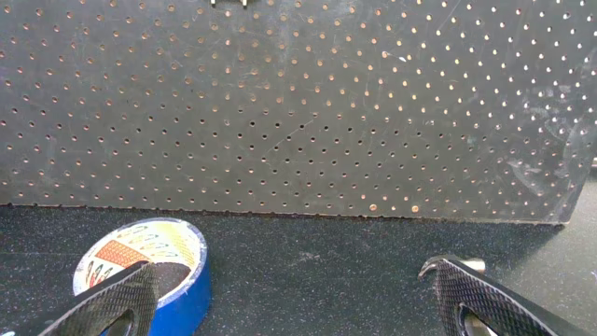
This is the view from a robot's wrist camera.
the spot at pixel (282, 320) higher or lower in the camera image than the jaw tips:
Lower
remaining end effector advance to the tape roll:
13 cm
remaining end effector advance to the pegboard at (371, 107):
24 cm
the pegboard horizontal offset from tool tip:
Right: 7 cm
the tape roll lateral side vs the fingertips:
Left
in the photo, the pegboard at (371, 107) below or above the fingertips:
Above
